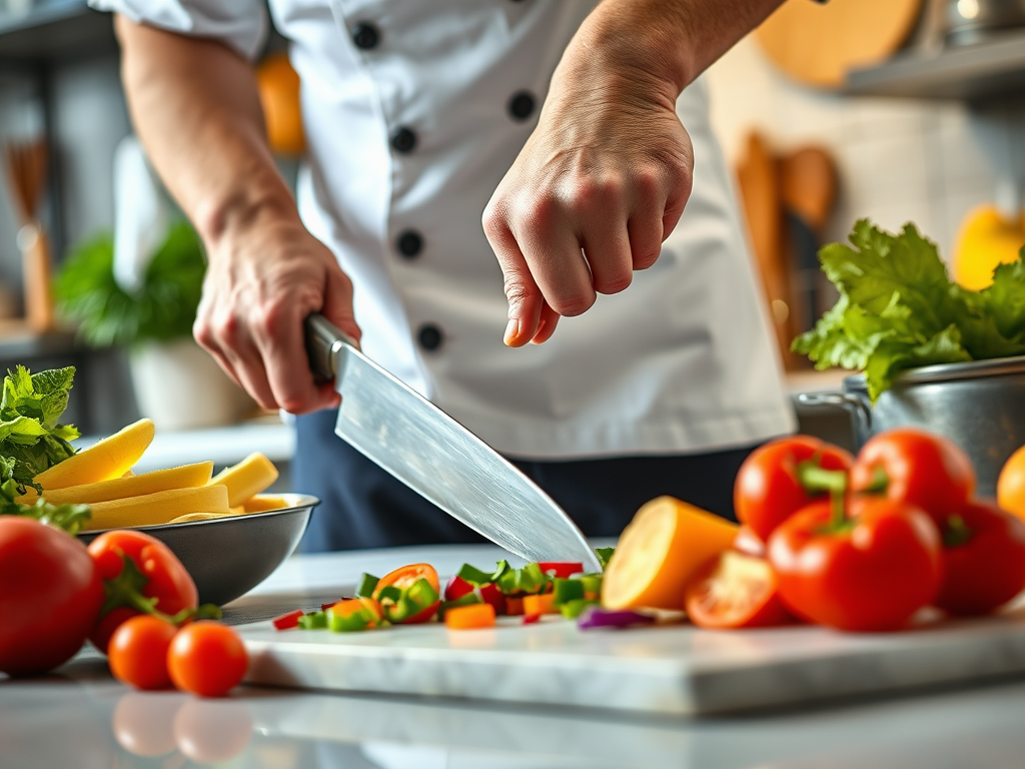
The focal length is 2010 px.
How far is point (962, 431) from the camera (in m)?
1.269
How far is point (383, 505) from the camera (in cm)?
163.0
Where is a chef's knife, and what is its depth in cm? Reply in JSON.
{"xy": [440, 456], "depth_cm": 126.3}
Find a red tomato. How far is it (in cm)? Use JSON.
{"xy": [858, 564], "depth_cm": 89.8}
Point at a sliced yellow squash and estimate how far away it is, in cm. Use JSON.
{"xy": [127, 485], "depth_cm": 118.2}
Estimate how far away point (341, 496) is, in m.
1.648
